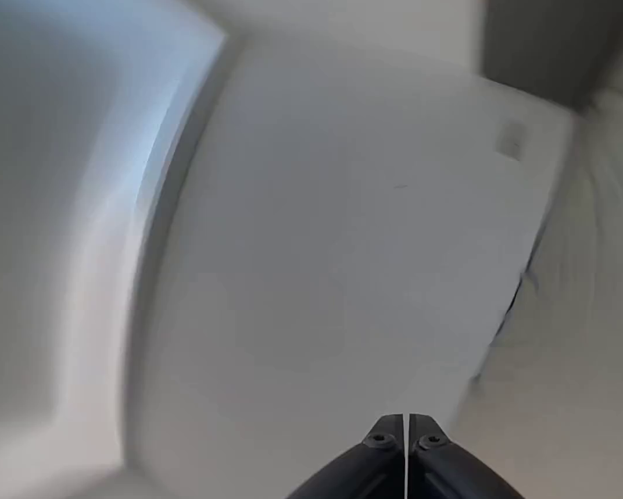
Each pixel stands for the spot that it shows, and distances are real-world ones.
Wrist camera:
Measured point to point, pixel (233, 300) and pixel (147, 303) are seventy centimetres apart.
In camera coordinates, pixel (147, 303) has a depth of one hundred ninety-eight centimetres.
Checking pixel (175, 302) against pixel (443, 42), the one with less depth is pixel (443, 42).
